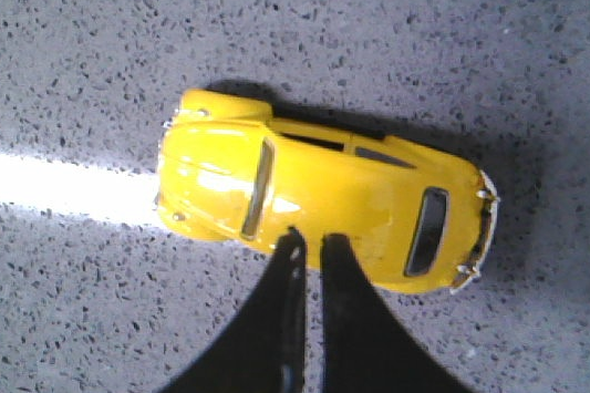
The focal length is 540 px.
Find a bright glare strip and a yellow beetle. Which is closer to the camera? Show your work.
Bright glare strip: pixel (60, 183), depth ≈ 19.2 cm
Yellow beetle: pixel (324, 199), depth ≈ 14.7 cm
Compare the depths: 14.7 < 19.2
Answer: yellow beetle
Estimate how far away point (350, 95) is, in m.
0.184
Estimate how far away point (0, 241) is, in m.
0.194
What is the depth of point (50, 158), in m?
0.192
